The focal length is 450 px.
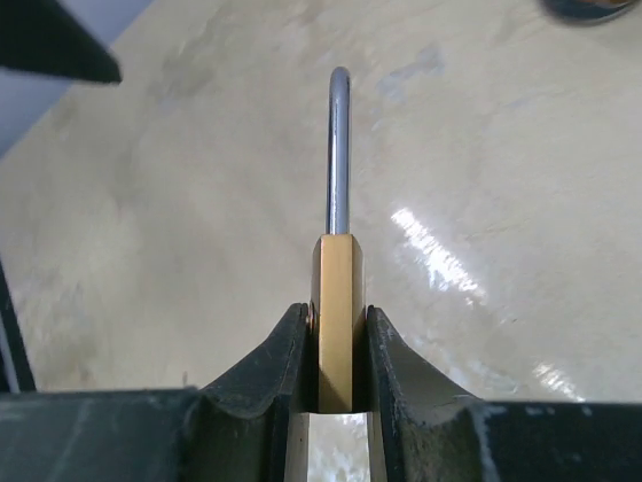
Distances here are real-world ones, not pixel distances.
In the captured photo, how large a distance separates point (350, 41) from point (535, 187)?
211mm

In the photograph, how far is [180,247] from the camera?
1.326 feet

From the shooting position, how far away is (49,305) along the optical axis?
1.494 feet

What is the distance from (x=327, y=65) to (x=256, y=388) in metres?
0.368

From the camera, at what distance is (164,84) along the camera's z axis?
49.2 cm

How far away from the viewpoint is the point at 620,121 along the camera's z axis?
27.7 cm

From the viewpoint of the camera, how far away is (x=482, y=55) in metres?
0.336

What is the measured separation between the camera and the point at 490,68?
12.99 inches

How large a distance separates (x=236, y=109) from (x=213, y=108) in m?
0.029

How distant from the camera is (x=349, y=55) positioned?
394 millimetres

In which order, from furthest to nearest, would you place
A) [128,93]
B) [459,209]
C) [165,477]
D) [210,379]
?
[128,93] → [210,379] → [459,209] → [165,477]

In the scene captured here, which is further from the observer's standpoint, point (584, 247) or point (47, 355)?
point (47, 355)

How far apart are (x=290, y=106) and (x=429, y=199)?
16.1 centimetres

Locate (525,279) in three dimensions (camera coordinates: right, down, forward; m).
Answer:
(0.126, 0.024, 0.270)

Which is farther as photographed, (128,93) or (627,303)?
(128,93)

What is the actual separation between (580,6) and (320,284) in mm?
300

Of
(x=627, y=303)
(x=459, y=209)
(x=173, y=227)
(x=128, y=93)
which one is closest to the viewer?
(x=627, y=303)

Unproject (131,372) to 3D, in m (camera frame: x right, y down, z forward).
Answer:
(-0.160, 0.111, 0.382)

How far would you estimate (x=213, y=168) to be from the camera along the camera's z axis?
418 millimetres

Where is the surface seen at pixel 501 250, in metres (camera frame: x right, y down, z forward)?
(0.115, 0.006, 0.282)

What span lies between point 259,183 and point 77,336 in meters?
0.225

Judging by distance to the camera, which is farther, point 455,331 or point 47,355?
point 47,355

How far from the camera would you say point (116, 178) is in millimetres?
475
